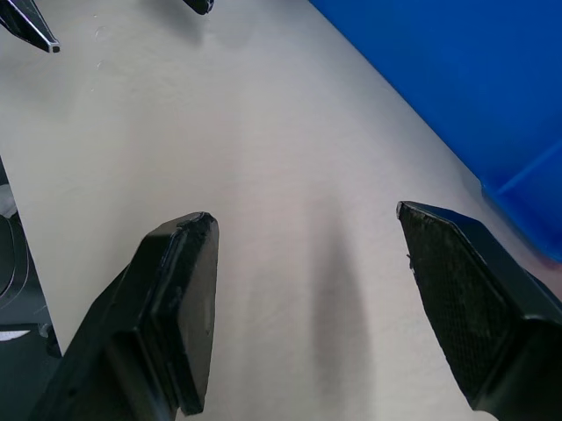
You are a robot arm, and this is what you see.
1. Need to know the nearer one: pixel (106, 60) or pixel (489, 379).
pixel (489, 379)
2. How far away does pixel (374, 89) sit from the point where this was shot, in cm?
20.0
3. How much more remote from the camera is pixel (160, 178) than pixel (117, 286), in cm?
9.8
